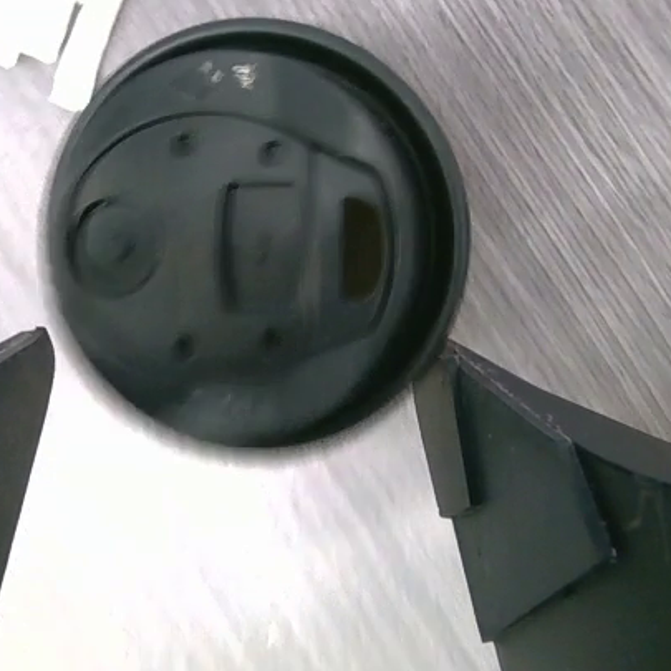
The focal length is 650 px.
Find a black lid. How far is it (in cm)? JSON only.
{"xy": [259, 232], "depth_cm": 11.9}
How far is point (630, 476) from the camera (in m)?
0.070
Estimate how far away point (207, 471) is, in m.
0.238
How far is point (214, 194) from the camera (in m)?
0.119
